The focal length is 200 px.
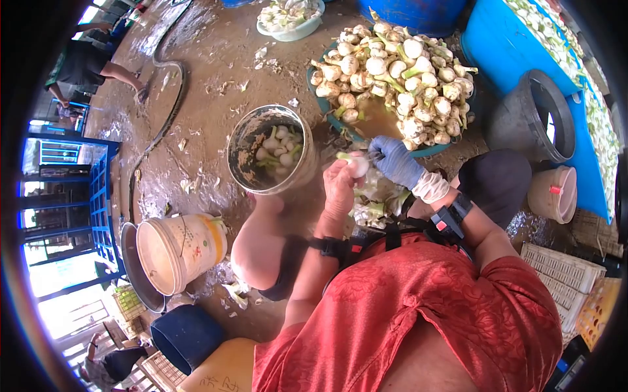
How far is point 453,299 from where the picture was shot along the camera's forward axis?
169mm

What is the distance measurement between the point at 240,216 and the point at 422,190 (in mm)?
727

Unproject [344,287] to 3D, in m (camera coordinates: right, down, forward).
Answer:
(0.024, 0.126, 0.263)

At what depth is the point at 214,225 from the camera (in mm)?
758

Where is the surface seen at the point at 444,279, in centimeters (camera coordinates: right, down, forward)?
(13.9, 9.6, 19.6)

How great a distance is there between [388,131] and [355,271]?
1.496 ft

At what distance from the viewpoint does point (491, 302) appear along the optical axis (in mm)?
136

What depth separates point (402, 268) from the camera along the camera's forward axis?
243mm

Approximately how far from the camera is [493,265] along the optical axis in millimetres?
201

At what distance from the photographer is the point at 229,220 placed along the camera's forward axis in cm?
80.8

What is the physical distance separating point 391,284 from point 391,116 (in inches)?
20.09

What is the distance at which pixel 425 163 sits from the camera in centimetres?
67.5

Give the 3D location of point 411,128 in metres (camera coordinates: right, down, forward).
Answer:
(0.218, -0.183, 0.465)

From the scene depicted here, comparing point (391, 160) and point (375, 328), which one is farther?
point (391, 160)

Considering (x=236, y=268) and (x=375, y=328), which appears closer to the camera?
(x=375, y=328)

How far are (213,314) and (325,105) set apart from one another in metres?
1.192

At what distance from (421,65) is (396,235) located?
429 millimetres

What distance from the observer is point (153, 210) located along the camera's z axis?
0.880 meters

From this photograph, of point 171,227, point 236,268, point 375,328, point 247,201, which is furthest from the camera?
point 247,201

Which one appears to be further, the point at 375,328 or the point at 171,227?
the point at 171,227

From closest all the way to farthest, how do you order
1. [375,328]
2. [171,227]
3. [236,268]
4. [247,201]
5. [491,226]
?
[375,328] < [491,226] < [236,268] < [171,227] < [247,201]

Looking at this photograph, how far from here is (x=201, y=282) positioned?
0.856 m

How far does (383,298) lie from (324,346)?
0.092 meters
